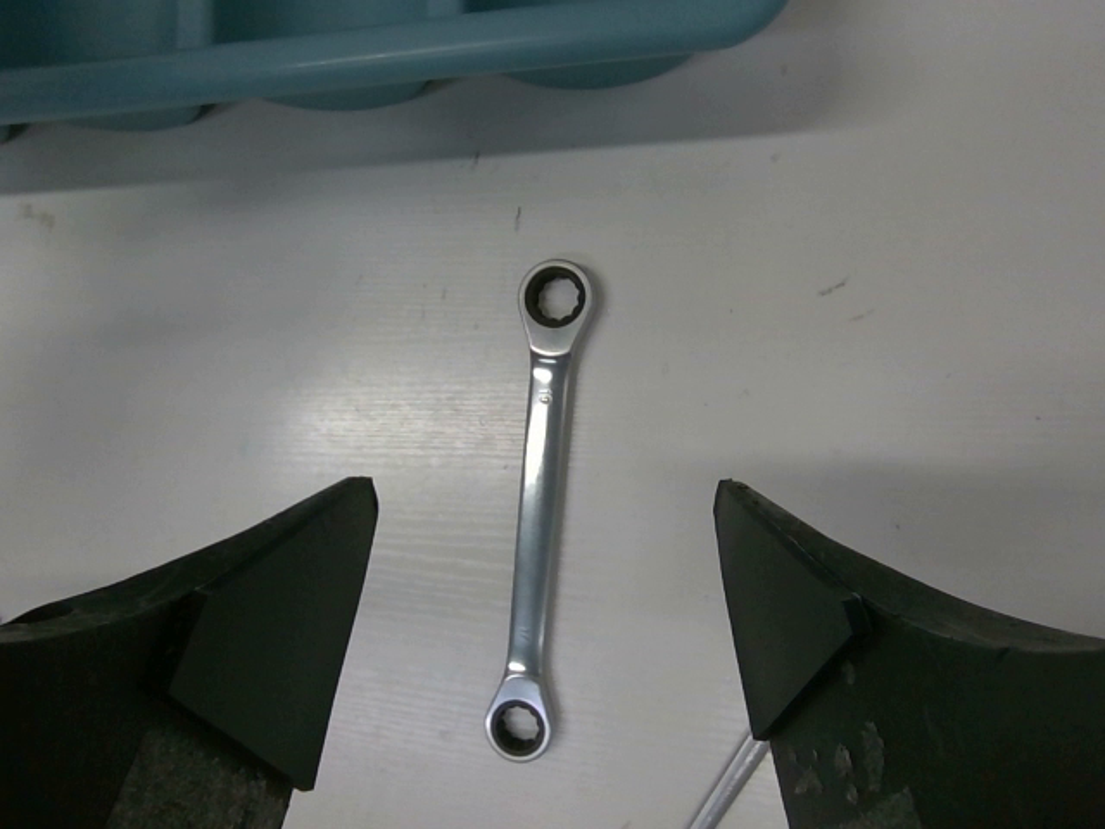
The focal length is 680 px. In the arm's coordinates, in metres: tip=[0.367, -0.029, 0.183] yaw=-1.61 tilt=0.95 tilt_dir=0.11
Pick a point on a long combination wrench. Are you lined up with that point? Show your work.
Long combination wrench: at (524, 689)
Going straight down, the gripper lands at: (630, 474)
Offset right in the picture ~ -0.048 m
Offset up in the picture ~ -0.100 m
Picture right, in the arm's axes = (cos(yaw), sin(yaw)) = (cos(-1.61), sin(-1.61)) = (-0.039, -0.999)
Picture up, in the arm's axes = (-sin(yaw), cos(yaw)) = (0.999, -0.039)
Move = offset right * picture right + offset up * picture up = -0.048 * (-0.039, -0.999) + (-0.100) * (0.999, -0.039) = (-0.098, 0.052) m
Goal = tip + move = (0.367, -0.029) + (-0.098, 0.052) = (0.269, 0.023) m
Distance to move = sqrt((-0.098)**2 + 0.052**2) = 0.111 m
Lined up (within 0.02 m)? 0.111 >= 0.02, so no
